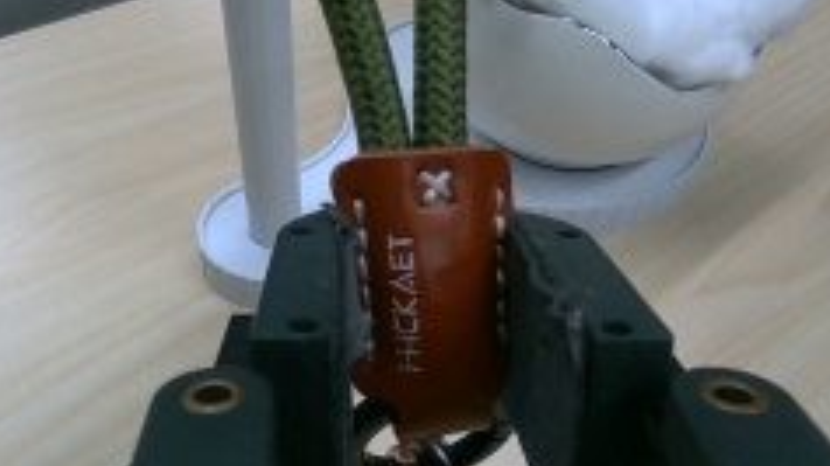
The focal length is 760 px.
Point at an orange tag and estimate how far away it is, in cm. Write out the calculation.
Pixel: (425, 197)
Endpoints: (419, 152), (442, 431)
Size in the image = sqrt((442 - 419)^2 + (431 - 152)^2) = 280 px
Real size: about 3.5 cm
Depth = focal length * real size / size in the image = 760 * 3.5 / 280 = 9.5 cm
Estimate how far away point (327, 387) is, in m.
0.074
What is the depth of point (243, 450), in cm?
6.2
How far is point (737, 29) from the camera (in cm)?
26.0
